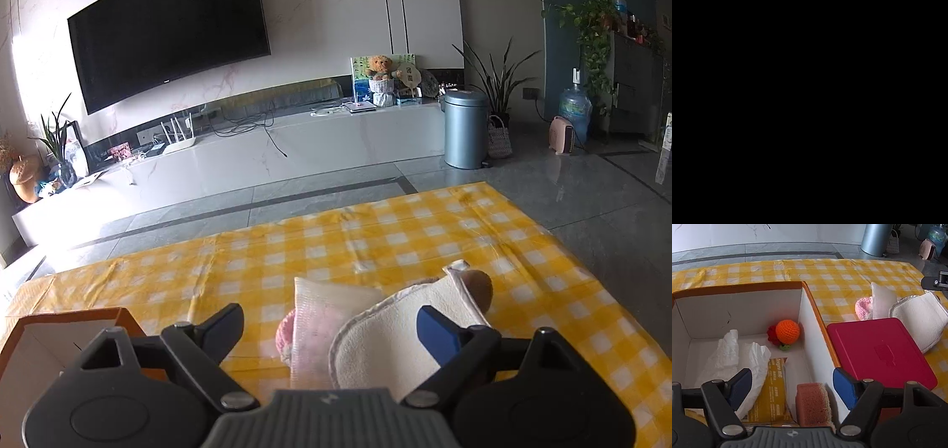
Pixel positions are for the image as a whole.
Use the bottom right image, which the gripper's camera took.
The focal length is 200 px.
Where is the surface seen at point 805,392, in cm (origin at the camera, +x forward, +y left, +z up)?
(22.5, 0.4, -6.4)

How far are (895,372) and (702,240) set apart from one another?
5.553 ft

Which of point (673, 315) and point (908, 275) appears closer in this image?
point (673, 315)

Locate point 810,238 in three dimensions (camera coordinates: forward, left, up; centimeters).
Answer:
(161.3, -2.1, 84.8)

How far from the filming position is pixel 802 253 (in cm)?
146.3

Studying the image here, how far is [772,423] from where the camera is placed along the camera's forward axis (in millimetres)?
232

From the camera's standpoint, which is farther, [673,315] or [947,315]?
[947,315]

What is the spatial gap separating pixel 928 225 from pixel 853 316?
8.377ft

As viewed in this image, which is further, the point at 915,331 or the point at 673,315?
the point at 915,331

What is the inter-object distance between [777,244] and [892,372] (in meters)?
1.587

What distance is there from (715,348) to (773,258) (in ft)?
3.956

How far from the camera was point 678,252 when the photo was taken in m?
1.322

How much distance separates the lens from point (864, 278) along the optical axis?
0.551 meters

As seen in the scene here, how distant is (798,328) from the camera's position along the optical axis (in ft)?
1.073

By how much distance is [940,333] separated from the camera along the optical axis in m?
0.371

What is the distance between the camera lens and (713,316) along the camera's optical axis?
0.298 metres

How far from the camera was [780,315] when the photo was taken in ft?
1.095
